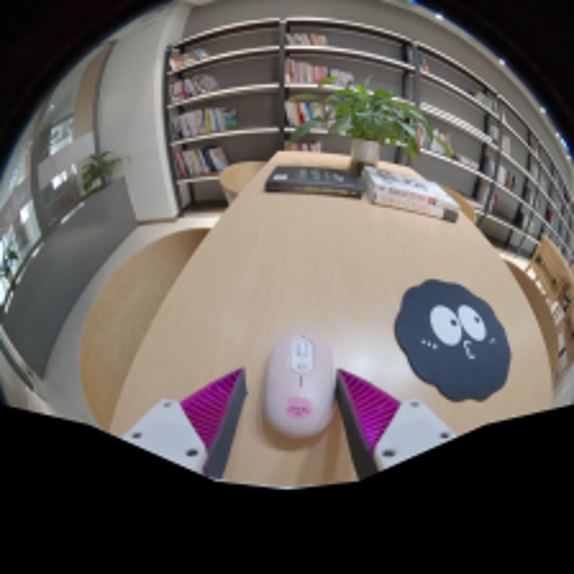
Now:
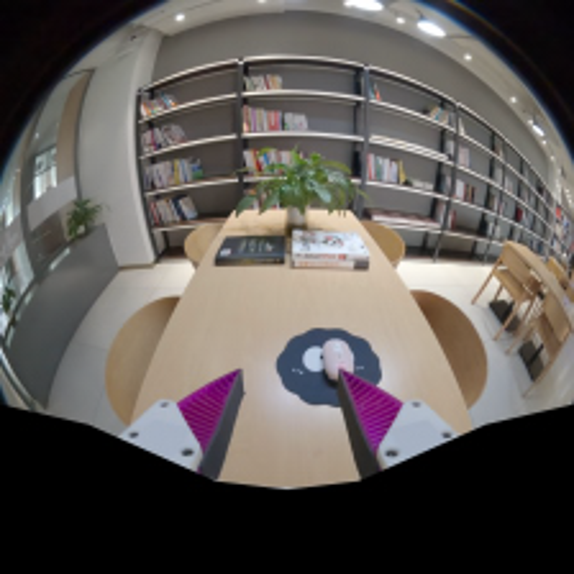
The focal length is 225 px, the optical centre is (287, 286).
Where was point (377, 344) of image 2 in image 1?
[498, 310]
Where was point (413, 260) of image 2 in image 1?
hidden
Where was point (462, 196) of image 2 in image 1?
[503, 182]
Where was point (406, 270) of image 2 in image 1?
hidden
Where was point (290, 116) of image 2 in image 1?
[337, 73]
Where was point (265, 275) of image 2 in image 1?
[339, 206]
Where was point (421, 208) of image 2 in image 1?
[465, 187]
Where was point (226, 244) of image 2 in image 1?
[279, 171]
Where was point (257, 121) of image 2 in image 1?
[301, 74]
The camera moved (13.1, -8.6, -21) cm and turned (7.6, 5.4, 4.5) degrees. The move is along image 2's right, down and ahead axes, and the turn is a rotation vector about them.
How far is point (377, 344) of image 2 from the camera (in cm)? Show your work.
Same point in image 1: (498, 310)
Lens distortion: too large to triangulate
Depth ~ 48.7 cm
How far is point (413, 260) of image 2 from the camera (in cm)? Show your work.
Same point in image 1: hidden, so can't triangulate
Depth ~ 236.8 cm
